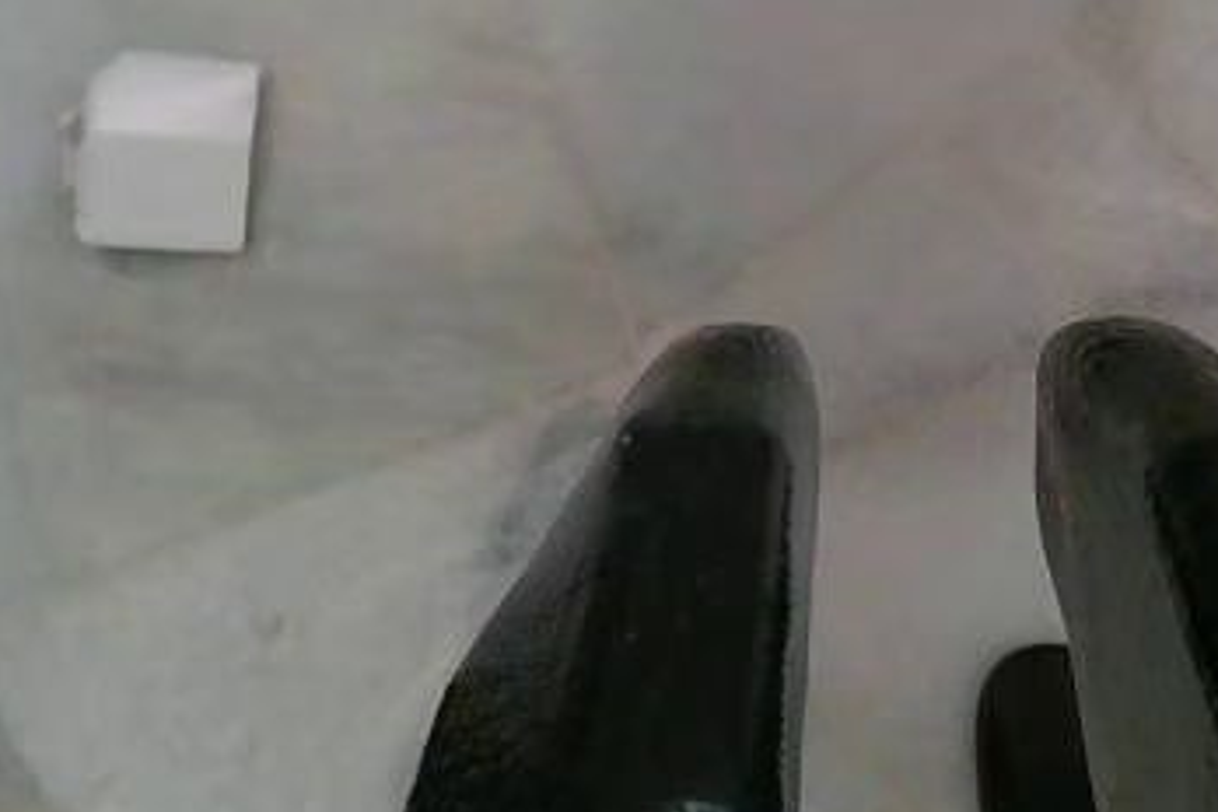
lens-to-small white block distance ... 73 cm
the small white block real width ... 10 cm
